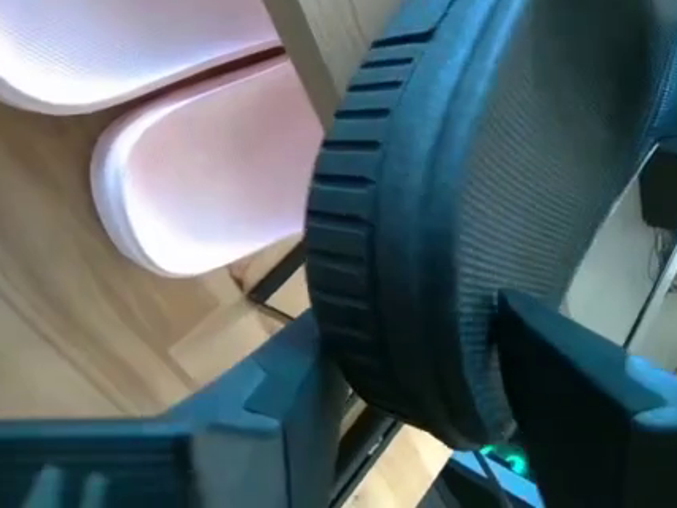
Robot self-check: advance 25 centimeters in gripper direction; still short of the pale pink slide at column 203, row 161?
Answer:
nope
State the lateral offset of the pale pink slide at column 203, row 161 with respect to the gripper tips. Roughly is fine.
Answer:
Approximately 10 centimeters to the left.
